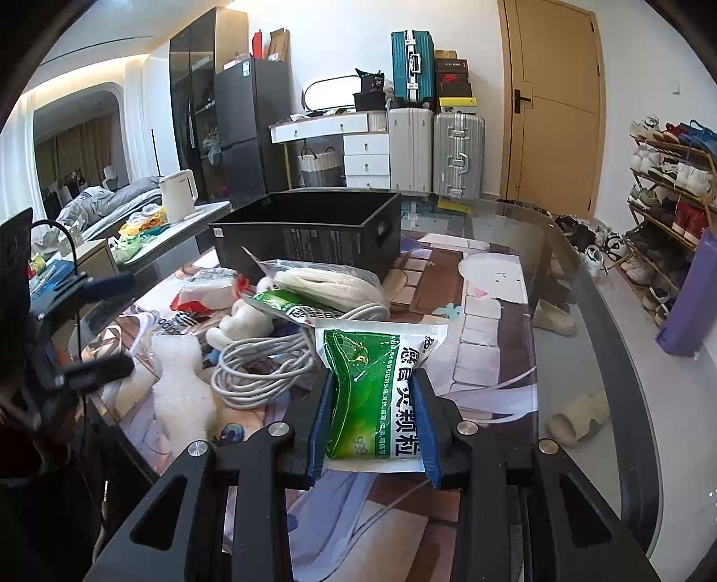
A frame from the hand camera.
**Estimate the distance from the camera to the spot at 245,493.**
0.051 m

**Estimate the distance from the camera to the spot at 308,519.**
0.104 m

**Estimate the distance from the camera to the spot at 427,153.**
1.637 m

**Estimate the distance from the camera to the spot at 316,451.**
0.073 m

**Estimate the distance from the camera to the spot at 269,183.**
2.124 m

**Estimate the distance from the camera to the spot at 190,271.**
0.323 m

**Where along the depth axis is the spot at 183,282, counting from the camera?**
0.299 m

